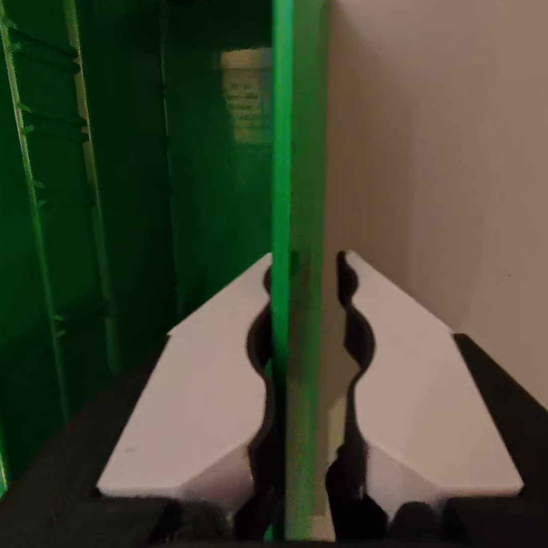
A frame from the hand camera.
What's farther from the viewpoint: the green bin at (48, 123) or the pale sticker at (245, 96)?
pale sticker

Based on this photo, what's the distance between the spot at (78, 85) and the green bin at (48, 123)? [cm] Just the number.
2.1

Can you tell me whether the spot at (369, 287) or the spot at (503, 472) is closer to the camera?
spot at (503, 472)

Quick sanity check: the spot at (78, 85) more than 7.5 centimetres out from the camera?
yes

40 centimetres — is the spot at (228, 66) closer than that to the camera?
yes

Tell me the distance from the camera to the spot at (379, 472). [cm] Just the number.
6.7

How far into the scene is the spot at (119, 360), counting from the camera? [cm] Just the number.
18.6

